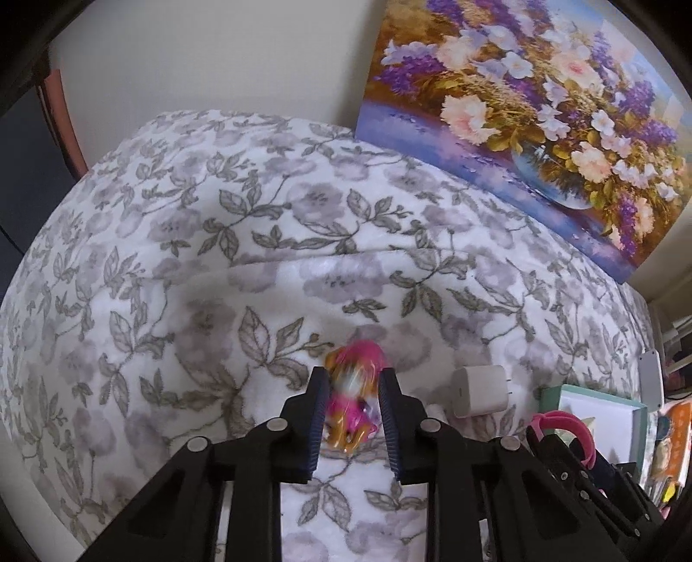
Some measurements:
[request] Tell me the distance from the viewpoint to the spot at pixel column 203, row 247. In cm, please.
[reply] 24 centimetres from the camera.
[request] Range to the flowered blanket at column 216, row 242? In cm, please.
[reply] 24 centimetres or so.
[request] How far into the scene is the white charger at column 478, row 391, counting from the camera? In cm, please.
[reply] Looks like 18 centimetres.
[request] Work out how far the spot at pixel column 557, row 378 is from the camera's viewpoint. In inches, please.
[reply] Estimated at 9 inches.
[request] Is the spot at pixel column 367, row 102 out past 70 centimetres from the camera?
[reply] No
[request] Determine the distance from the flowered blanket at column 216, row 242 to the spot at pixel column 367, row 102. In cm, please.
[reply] Estimated: 29 centimetres.
